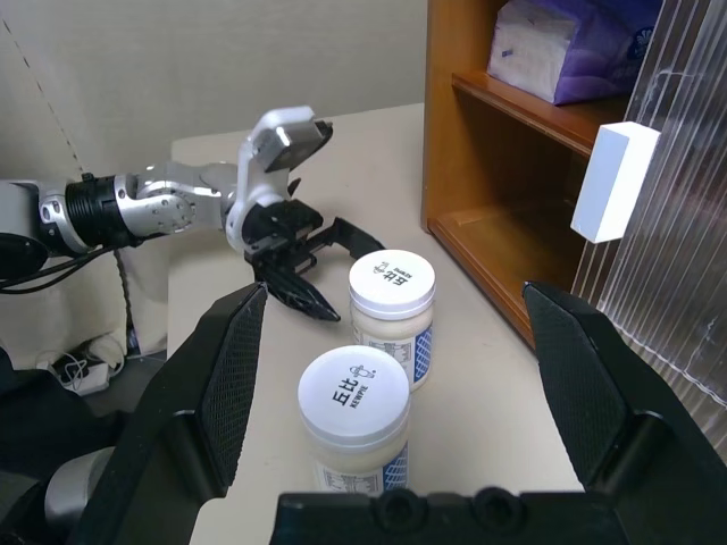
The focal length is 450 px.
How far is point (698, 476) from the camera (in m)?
0.060
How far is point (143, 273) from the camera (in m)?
1.091
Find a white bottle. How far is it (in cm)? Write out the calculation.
Location: (392, 284)
Edges: (352, 320), (432, 320)
Span in pixels = 432 - 352 = 80 px
Actual span ~ 4.6 cm
Distance = focal length * actual span / span in pixels = 450 * 4.6 / 80 = 25.9 cm
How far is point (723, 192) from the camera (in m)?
0.166
